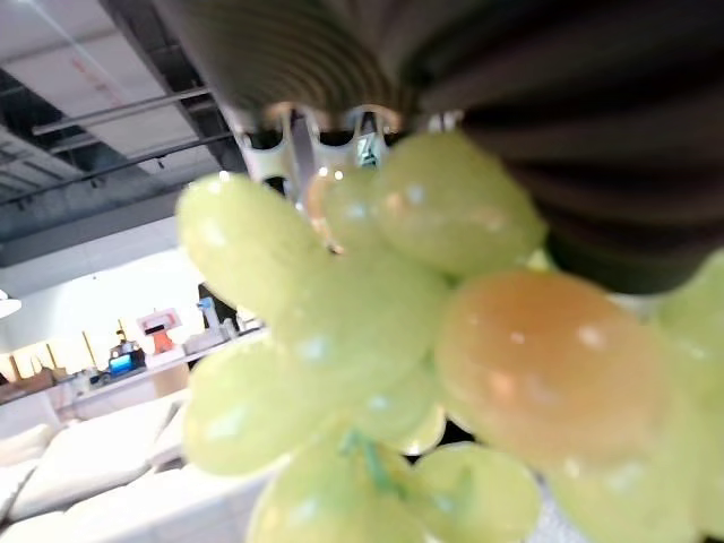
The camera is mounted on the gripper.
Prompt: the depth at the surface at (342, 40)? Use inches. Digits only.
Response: 2.6

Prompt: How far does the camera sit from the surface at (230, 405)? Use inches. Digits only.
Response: 2.9

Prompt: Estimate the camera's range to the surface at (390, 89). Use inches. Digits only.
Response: 3.1

